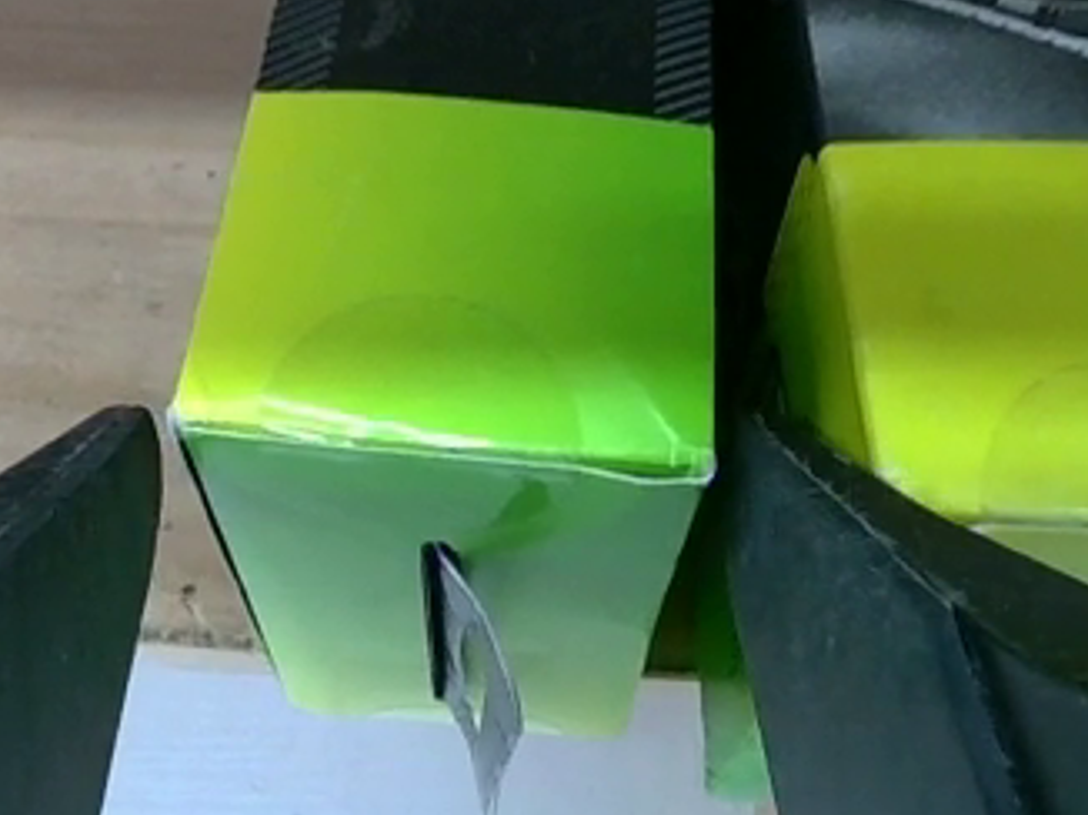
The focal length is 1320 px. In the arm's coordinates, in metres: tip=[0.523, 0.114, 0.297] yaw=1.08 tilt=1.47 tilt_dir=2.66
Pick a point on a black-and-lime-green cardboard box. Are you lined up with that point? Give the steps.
Black-and-lime-green cardboard box: pixel (1066, 302)
Going straight down, the gripper lands at: (414, 414)
Error right in the picture ≈ 0.066 m
Error up in the picture ≈ 0.001 m
Picture right, in the arm's axes = (cos(yaw), sin(yaw)) = (cos(1.08), sin(1.08)) = (0.471, 0.882)
Picture up, in the arm's axes = (-sin(yaw), cos(yaw)) = (-0.882, 0.471)
Move = error right · picture right + error up · picture up = 0.066 · (0.471, 0.882) + 0.001 · (-0.882, 0.471) = (0.030, 0.059) m
Goal = tip + move = (0.523, 0.114) + (0.030, 0.059) = (0.553, 0.173) m
Distance to move = √(0.030² + 0.059²) = 0.066 m
Lined up (within 0.02 m)? 0.066 ≥ 0.02, so no
